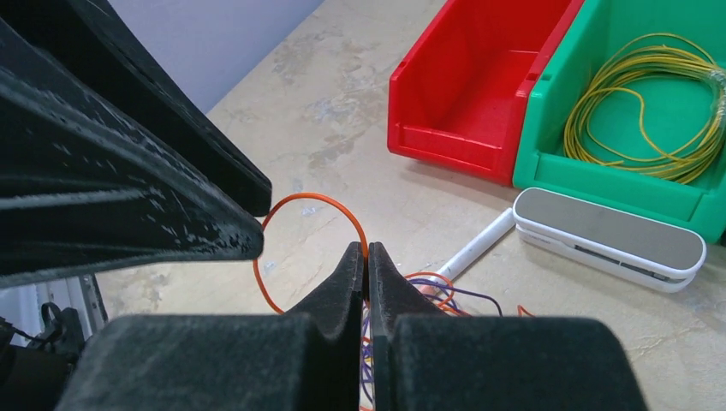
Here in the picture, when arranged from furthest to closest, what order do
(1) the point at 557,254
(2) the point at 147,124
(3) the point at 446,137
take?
(3) the point at 446,137
(1) the point at 557,254
(2) the point at 147,124

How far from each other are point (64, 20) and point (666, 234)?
280 millimetres

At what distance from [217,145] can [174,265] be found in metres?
0.37

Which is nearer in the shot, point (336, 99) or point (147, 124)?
point (147, 124)

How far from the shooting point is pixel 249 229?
0.353 ft

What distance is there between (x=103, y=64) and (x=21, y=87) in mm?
36

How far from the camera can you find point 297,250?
0.37 metres

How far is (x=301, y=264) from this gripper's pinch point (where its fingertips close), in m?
0.22

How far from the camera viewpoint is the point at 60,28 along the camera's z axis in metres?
0.10

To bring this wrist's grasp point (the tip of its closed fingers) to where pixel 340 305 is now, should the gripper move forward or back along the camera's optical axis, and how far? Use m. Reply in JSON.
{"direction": "back", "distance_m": 0.067}

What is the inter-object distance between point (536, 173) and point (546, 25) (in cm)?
17.1

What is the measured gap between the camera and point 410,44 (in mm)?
467

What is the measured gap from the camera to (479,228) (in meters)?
0.30

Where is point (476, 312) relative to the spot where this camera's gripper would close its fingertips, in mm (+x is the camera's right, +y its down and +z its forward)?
(79, 58, 119)

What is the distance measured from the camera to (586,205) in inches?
9.34

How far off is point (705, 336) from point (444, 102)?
0.881 feet

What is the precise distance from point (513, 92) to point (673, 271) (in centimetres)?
21.7

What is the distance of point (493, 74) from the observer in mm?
380

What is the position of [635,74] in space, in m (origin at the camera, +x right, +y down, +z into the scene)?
(0.220, -0.114, 0.305)

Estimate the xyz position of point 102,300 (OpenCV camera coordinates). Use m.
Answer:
(-0.331, 0.110, 0.455)

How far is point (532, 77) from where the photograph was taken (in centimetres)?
25.6

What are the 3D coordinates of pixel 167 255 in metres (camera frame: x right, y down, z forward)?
(-0.058, 0.013, 0.106)

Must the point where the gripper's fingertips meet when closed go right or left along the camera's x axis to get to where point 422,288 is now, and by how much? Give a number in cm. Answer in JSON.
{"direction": "right", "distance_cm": 4.1}

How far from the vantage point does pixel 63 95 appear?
0.08m

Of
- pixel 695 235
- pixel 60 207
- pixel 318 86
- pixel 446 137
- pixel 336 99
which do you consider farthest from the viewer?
pixel 318 86

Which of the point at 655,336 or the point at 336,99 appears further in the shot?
the point at 336,99

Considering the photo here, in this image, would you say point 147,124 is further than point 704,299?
No
